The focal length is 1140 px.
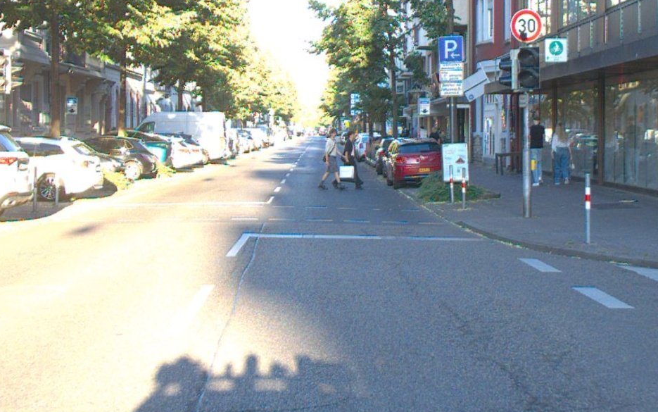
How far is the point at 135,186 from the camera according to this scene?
112ft

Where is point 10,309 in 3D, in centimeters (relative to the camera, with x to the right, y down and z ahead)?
(-277, 85, 997)

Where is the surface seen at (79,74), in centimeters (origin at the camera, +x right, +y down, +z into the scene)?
(-1190, -597, 5379)

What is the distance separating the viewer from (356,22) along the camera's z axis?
5149 centimetres

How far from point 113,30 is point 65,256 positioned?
18.5 metres

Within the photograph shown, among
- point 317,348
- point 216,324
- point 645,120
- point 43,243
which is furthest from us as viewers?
point 645,120

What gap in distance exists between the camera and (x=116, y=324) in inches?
362

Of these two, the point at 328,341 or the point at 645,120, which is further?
the point at 645,120

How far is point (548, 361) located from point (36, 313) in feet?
14.7

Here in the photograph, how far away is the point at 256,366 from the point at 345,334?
1.34m

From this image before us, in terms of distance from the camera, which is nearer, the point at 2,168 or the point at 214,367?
the point at 214,367

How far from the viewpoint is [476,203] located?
84.1ft

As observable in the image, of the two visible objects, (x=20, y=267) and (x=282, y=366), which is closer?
(x=282, y=366)

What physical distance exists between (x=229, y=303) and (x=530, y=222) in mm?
10449

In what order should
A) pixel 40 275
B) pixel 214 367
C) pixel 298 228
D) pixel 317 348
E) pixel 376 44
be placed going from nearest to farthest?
pixel 214 367 → pixel 317 348 → pixel 40 275 → pixel 298 228 → pixel 376 44

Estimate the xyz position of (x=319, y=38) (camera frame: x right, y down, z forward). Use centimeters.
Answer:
(-44, -766, 5421)

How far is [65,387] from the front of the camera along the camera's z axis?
22.6 feet

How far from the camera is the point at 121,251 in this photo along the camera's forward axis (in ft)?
49.1

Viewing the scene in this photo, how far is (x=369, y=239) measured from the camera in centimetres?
1701

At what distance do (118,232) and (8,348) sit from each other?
9.79 metres

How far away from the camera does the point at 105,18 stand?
4004 cm

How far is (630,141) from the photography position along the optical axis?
2770cm

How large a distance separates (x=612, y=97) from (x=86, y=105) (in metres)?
36.5
